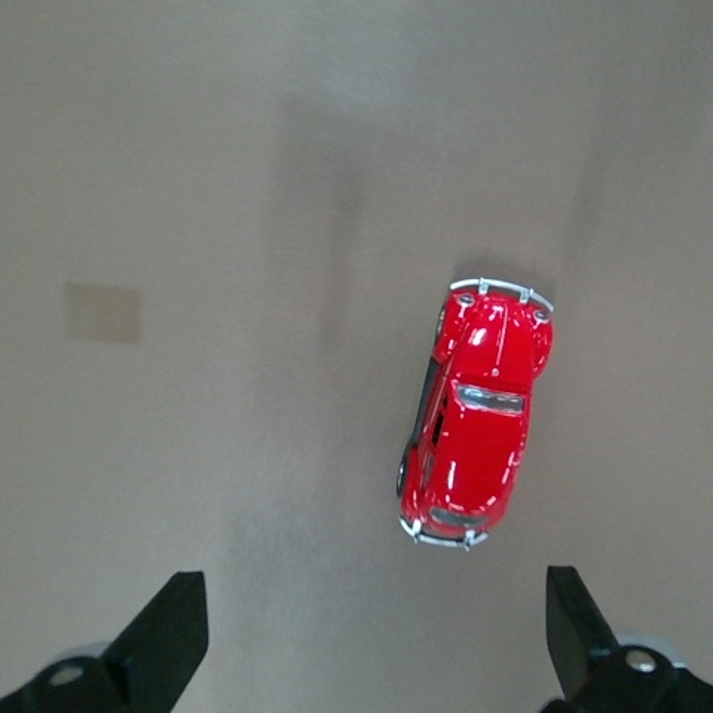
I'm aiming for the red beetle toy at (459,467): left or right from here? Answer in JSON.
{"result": "right"}

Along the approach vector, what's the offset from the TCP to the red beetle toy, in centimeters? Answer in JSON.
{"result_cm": 6.1}

